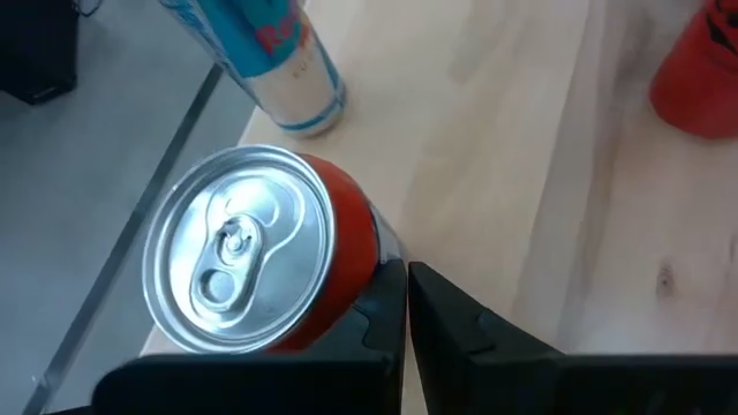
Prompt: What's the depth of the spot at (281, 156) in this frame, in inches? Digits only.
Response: 4.0

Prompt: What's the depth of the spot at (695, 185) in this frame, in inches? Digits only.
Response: 8.7

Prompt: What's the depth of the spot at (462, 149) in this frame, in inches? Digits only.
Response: 8.5

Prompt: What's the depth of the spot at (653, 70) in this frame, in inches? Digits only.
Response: 9.8

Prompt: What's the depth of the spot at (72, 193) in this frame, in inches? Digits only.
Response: 63.3

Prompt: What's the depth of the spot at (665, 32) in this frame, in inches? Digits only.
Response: 10.0

